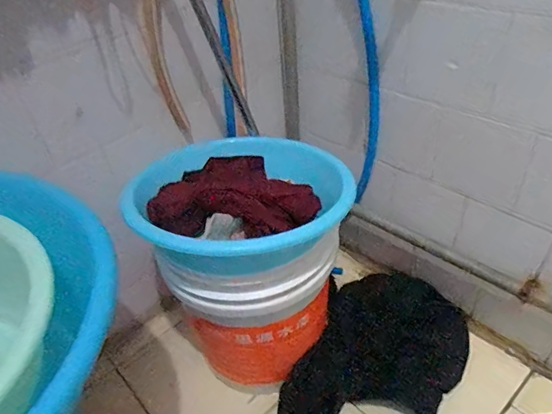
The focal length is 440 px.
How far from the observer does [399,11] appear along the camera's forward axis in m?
0.700

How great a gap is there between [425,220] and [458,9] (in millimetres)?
392

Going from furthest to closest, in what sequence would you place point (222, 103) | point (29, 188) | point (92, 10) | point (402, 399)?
point (222, 103) → point (402, 399) → point (92, 10) → point (29, 188)

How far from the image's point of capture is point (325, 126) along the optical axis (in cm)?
94.7

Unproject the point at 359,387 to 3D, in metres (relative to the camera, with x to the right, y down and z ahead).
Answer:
(0.159, 0.343, 0.805)

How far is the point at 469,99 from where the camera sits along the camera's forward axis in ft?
2.316

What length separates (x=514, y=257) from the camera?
0.779 m

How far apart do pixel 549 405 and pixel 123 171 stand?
3.040ft

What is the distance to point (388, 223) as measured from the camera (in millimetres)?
938

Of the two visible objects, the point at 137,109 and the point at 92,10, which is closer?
the point at 92,10

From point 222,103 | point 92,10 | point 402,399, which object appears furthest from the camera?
point 222,103

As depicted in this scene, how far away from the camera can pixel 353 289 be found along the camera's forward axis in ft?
2.963

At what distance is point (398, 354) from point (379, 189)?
33.4cm

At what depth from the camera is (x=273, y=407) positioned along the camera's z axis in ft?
2.613

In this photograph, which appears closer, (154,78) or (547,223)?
(547,223)

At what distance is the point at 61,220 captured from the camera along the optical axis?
1.804 ft

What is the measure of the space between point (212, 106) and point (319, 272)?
0.433m

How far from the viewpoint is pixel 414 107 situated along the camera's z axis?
0.772 metres

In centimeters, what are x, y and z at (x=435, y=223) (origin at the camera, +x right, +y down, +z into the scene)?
(31.7, 3.5, 87.3)

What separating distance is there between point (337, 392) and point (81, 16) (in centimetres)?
74.2

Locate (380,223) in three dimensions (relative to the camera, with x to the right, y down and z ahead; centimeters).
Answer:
(22.5, 3.9, 94.6)

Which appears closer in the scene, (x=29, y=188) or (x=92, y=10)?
(x=29, y=188)

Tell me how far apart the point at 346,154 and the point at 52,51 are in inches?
22.89
